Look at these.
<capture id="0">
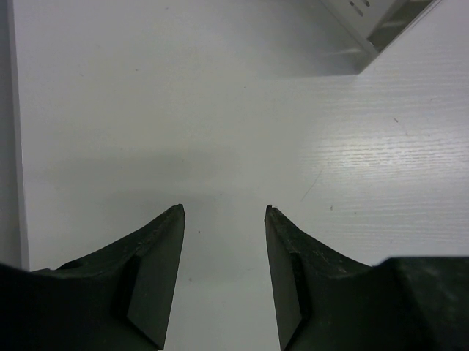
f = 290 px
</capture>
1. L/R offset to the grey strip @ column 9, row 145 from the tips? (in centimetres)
22.5 cm left
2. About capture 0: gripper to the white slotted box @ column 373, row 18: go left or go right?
right
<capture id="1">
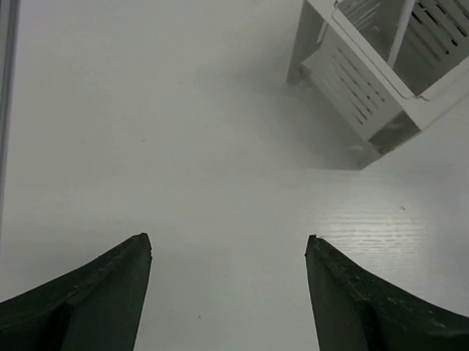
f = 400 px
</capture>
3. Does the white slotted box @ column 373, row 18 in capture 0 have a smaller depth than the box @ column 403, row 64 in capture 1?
yes
